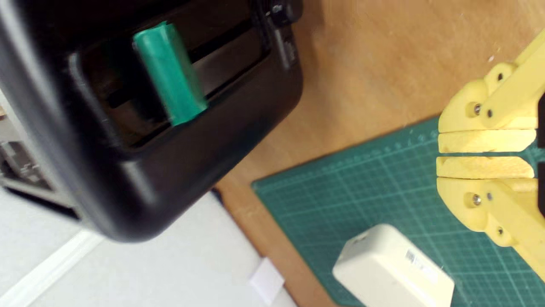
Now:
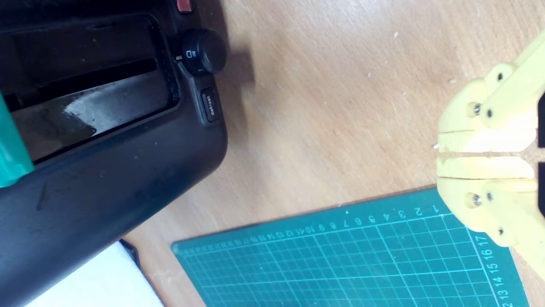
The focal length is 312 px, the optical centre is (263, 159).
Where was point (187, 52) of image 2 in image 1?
[274, 7]
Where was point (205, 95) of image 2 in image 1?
[287, 43]
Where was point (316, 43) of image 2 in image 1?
out of view
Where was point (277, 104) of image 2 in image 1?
[344, 42]
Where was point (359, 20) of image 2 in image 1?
out of view
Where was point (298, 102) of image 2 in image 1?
[364, 37]
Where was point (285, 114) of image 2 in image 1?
[351, 50]
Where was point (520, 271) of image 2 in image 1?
out of view
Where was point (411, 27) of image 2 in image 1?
out of view
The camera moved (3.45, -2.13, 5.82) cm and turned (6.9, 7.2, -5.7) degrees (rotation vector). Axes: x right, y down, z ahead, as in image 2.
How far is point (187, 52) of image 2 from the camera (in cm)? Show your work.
Same point in image 1: (274, 7)
Lens distortion: small
Corrected for the turn = (274, 7) rotated by (-6.9, -7.2, 5.7) degrees = (248, 51)
Parallax in x = 248 - 187 = 61 px
Pixels from centre = 248 - 263 = -15 px
Depth = (focal length * move right - pixels from centre * move ahead) / parallax = (312 * 3.45 - (-15) * 5.82) / 61 = (1076.4 - (-87.3)) / 61 = 1163.7 / 61 = 19.1 cm
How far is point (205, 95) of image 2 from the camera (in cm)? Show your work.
Same point in image 1: (287, 43)
Lens distortion: small
Corrected for the turn = (287, 43) rotated by (-6.9, -7.2, 5.7) degrees = (257, 85)
Parallax in x = 257 - 205 = 52 px
Pixels from centre = 257 - 263 = -6 px
Depth = (focal length * move right - pixels from centre * move ahead) / parallax = (312 * 3.45 - (-6) * 5.82) / 52 = (1076.4 - (-34.92)) / 52 = 1111.32 / 52 = 21.4 cm
